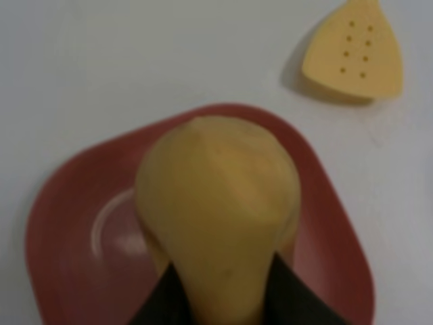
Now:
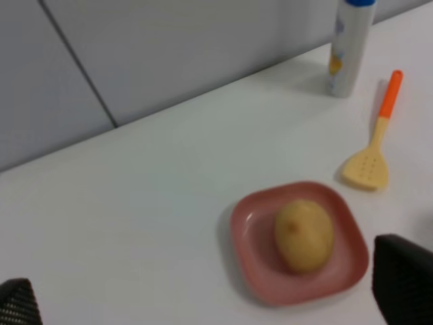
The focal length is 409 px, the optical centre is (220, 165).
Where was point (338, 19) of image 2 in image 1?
out of view
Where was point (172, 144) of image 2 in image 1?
out of view
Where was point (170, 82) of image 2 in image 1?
out of view
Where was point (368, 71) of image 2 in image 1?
out of view
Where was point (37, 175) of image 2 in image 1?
out of view
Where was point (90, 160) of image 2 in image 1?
out of view
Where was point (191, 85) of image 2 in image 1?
out of view
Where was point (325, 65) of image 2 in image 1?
out of view
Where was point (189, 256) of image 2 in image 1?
out of view
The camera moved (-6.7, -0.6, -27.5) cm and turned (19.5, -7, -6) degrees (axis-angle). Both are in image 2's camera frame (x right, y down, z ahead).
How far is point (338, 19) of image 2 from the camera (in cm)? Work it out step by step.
Match in image 1: out of view, so can't triangulate
Depth ≈ 50.1 cm
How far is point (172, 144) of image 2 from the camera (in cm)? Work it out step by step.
Match in image 1: out of view, so can't triangulate
Depth ≈ 55.9 cm
